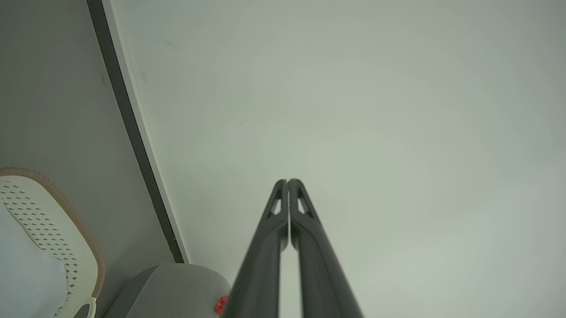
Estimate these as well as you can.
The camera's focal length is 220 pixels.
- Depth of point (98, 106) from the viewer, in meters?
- 0.548 m
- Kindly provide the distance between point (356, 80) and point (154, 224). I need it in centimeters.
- 84.4 cm
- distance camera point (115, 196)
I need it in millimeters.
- 611 mm
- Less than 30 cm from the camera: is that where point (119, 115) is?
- No
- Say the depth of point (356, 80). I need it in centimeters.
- 58.0 cm
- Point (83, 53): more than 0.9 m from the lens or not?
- No
